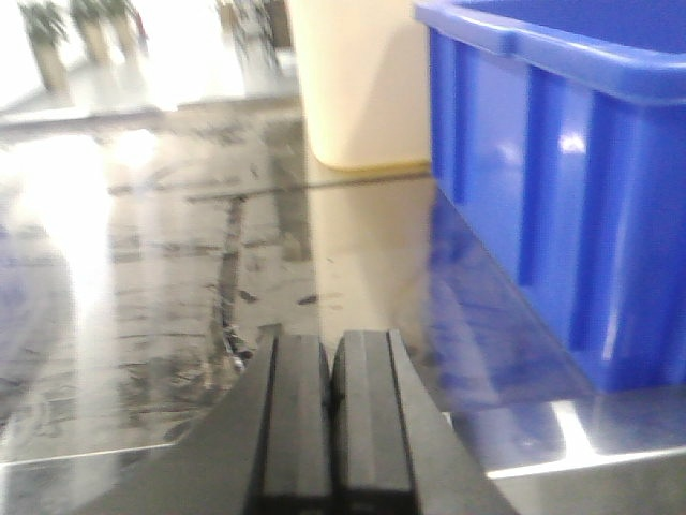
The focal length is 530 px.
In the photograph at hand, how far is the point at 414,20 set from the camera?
51.2 cm

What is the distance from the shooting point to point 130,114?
863 millimetres

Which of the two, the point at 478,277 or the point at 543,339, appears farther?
the point at 478,277

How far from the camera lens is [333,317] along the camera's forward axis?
13.76 inches

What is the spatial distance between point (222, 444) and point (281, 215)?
0.429 m

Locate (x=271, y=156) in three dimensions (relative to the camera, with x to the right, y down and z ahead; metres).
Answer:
(-0.074, -0.098, 0.659)

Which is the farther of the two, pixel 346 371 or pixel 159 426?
pixel 159 426

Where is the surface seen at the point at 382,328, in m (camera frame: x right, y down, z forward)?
(0.032, 0.059, 0.334)

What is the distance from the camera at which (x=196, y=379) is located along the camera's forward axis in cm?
30.4

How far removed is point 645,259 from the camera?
0.231 m

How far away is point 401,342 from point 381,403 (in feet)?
0.067

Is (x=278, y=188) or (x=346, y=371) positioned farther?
(x=278, y=188)

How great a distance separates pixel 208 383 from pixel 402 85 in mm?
367

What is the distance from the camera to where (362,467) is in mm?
74

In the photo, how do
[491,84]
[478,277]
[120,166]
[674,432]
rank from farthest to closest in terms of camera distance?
1. [120,166]
2. [478,277]
3. [491,84]
4. [674,432]

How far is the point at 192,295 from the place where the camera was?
1.261 ft

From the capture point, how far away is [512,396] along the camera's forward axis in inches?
10.80

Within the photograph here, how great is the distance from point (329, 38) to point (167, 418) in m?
0.388

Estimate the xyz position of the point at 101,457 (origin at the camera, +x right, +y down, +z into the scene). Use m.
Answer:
(-0.103, 0.100, 0.239)

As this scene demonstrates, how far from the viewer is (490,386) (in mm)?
281

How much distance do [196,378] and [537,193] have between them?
0.222 meters

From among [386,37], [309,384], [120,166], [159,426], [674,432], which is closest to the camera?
[309,384]

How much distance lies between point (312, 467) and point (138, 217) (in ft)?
1.596
